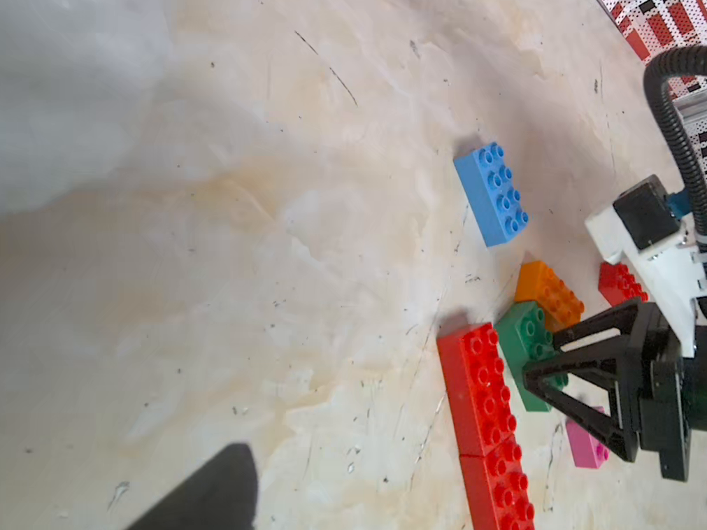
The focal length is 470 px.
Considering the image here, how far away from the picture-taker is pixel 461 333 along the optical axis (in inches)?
10.91

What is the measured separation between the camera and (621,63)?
569mm

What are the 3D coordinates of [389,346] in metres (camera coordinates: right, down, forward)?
(0.021, 0.040, 0.262)

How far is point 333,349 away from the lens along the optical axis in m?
0.242

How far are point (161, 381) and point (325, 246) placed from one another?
85 mm

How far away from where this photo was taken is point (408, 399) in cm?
26.6

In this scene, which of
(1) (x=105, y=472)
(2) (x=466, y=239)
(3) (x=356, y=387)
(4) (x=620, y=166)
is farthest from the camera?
(4) (x=620, y=166)

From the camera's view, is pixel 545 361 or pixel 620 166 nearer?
pixel 545 361

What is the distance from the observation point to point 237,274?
0.221 m

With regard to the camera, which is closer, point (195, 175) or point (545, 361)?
point (195, 175)

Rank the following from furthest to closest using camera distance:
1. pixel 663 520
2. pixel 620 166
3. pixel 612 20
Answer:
1. pixel 612 20
2. pixel 620 166
3. pixel 663 520

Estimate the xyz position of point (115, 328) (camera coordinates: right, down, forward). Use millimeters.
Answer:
(-78, 19, 195)

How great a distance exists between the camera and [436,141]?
0.308 m

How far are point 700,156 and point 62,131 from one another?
0.943 meters

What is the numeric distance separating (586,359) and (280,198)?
19.6 cm

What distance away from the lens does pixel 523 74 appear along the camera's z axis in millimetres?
394

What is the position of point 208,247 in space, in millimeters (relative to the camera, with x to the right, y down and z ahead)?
(-55, -8, 215)

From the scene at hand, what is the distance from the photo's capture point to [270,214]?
233mm

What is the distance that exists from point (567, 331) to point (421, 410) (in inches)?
4.76

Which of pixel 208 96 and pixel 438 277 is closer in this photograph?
pixel 208 96

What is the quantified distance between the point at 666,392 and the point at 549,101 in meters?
0.289

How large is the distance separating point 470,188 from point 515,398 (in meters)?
0.138

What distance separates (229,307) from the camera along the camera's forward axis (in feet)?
0.713
